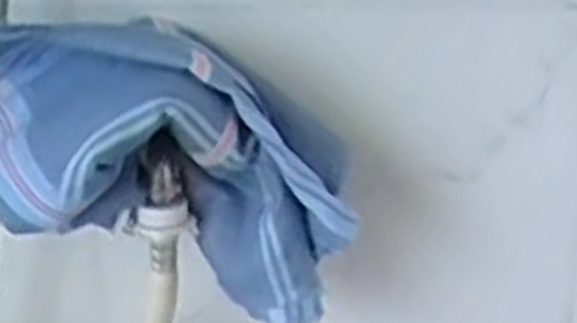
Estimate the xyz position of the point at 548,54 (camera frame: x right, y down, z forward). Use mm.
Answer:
(181, -75, 793)

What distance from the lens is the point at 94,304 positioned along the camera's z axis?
2.875 feet

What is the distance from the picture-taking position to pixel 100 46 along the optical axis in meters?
0.71

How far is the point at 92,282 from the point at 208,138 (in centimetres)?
22.1

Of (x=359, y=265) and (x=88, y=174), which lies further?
(x=359, y=265)

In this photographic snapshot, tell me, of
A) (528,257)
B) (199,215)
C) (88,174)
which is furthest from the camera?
(528,257)

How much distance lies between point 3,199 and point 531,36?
14.46 inches

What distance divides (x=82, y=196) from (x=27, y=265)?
21.8 cm

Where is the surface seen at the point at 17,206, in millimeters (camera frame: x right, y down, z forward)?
(-162, 27, 716)

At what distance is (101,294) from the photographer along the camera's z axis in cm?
87.1

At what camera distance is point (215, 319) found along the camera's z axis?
2.865ft

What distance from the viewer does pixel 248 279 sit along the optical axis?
76.2cm

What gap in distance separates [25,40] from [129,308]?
23.4 cm

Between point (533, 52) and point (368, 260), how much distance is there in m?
0.19

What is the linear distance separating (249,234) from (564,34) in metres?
0.26

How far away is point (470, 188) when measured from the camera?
82.0 centimetres

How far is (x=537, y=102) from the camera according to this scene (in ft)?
2.64

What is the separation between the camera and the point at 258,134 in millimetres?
717

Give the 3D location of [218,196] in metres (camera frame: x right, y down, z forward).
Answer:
(-0.044, 0.022, 0.747)

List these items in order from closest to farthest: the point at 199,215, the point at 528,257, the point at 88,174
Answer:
the point at 88,174 → the point at 199,215 → the point at 528,257

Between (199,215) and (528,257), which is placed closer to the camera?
(199,215)

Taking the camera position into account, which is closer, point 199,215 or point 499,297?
point 199,215

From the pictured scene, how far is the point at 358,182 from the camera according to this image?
0.81 m
